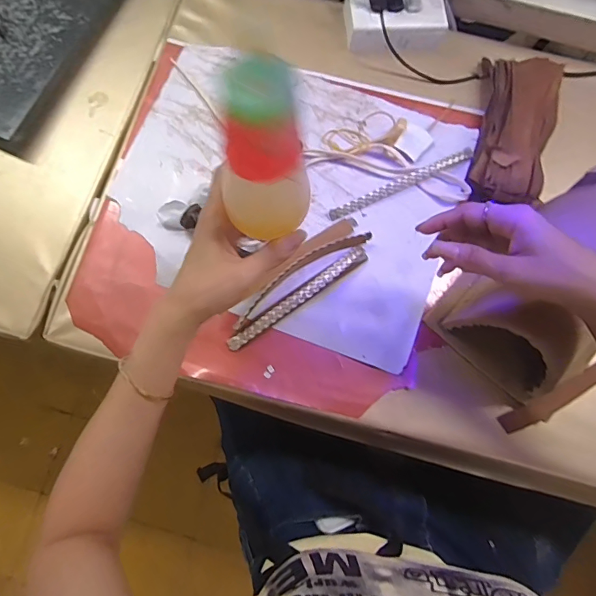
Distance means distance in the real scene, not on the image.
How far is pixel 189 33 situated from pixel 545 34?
47.2 centimetres

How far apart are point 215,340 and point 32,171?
1.000 feet

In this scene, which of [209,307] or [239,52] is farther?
[239,52]

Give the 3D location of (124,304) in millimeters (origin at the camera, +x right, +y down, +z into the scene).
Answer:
(-190, 7, 468)

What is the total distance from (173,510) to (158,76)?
3.236ft

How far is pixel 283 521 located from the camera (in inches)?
19.23

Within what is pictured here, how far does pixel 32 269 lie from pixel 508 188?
536 mm

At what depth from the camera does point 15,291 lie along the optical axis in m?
0.475

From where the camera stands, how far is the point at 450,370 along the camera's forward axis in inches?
18.24

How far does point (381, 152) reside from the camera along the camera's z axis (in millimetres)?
514

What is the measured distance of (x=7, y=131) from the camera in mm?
491

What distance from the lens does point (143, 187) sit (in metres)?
0.503

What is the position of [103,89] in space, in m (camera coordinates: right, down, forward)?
(-0.246, -0.264, 0.542)

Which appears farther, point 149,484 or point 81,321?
point 149,484

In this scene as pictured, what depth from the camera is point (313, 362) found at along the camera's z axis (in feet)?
1.506

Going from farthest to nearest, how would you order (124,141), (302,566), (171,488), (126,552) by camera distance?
(171,488) > (126,552) > (124,141) > (302,566)

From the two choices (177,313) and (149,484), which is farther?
(149,484)

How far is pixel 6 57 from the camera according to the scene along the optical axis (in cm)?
52.0

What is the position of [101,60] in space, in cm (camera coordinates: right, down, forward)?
(-25.3, -30.5, 55.0)

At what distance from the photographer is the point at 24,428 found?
1.112 metres

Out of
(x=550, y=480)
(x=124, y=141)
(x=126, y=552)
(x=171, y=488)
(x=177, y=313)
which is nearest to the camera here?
(x=177, y=313)

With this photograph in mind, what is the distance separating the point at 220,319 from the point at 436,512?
34.8cm

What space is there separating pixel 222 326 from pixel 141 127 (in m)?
0.269
